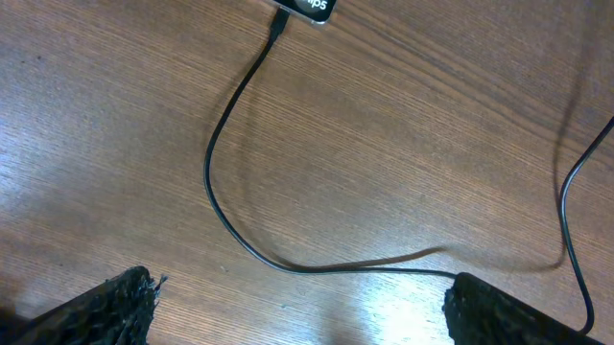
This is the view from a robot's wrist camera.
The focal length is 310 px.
The phone, relative to the gripper: left side or right side? Tell me briefly.
=> Right!
How far must the jaws travel forward to reach the level of the phone? Tell me briefly.
=> Close to 21.3cm.
